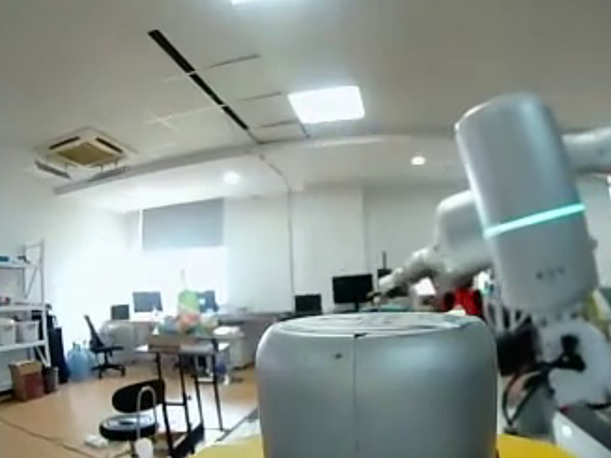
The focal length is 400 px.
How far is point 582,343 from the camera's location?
0.860 feet

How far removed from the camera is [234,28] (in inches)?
90.71

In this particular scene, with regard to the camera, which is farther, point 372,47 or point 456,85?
point 456,85

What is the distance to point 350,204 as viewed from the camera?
503.8cm

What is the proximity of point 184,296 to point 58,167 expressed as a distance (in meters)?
3.035

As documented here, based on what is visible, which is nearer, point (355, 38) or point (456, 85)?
point (355, 38)

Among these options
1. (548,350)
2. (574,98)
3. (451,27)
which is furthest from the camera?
(574,98)

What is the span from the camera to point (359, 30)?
2372 millimetres

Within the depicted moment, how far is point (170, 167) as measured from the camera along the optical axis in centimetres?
446.9

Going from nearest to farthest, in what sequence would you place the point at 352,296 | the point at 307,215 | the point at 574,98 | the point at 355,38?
the point at 355,38 < the point at 574,98 < the point at 352,296 < the point at 307,215

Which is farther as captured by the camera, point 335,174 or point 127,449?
point 335,174

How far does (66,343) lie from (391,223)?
15.247ft

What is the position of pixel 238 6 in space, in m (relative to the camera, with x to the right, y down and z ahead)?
(-0.461, -1.317, 2.080)

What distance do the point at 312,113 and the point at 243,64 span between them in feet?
3.244

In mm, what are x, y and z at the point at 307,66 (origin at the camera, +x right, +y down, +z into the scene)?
(-30, -1219, 2809)

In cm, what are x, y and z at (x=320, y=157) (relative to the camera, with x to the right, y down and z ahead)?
(15.6, -81.9, 453.5)

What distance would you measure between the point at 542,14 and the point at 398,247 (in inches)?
132.63

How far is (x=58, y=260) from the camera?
4.642 m

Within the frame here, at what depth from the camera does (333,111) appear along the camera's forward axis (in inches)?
138.41

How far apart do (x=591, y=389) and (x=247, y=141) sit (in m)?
4.212

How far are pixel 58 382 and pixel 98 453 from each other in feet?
8.231

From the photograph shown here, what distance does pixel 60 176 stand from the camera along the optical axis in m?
4.364

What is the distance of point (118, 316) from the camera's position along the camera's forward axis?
5.258 m
